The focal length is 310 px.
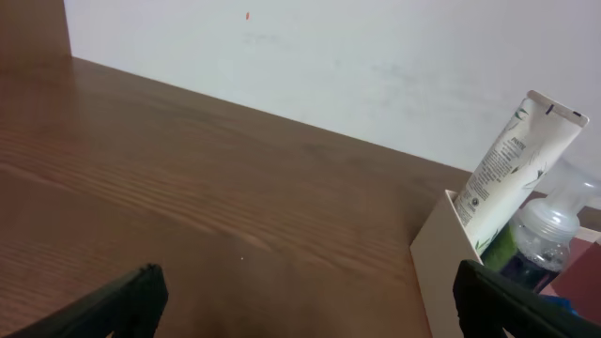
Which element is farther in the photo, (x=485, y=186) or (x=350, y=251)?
(x=350, y=251)

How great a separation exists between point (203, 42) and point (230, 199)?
1.127 ft

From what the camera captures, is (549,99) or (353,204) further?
(353,204)

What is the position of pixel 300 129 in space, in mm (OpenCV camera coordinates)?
(-3, -79, 593)

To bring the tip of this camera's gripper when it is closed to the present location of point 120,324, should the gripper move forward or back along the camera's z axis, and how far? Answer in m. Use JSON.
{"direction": "back", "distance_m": 0.021}

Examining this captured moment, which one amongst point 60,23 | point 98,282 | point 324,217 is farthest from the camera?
point 60,23

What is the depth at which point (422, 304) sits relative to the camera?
308mm

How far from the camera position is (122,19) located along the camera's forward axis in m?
0.560

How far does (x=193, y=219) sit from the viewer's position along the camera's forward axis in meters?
0.330

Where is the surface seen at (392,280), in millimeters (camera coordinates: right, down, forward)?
(96, 119, 327)

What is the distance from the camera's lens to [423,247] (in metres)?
0.335

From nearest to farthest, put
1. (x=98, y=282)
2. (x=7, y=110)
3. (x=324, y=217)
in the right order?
(x=98, y=282) < (x=324, y=217) < (x=7, y=110)

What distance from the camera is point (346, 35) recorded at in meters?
0.518

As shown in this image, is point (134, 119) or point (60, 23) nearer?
point (134, 119)

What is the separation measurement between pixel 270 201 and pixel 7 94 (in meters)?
0.425

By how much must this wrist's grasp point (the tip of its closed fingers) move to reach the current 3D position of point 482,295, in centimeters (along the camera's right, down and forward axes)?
(4.9, 0.0, -1.5)

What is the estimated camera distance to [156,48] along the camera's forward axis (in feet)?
1.901

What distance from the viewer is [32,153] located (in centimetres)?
35.4

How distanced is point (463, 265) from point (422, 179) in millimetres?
478

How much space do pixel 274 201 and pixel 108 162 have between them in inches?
8.27

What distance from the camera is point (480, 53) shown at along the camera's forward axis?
503 mm

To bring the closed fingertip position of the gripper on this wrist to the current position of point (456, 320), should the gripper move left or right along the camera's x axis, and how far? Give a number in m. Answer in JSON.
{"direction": "right", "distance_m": 0.127}

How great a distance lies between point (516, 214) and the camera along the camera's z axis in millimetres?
280

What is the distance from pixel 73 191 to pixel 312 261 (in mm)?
264

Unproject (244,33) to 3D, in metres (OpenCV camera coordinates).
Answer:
(-0.103, -0.243, 0.541)

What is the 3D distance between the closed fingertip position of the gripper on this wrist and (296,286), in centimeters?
21.0

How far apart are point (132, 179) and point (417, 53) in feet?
1.560
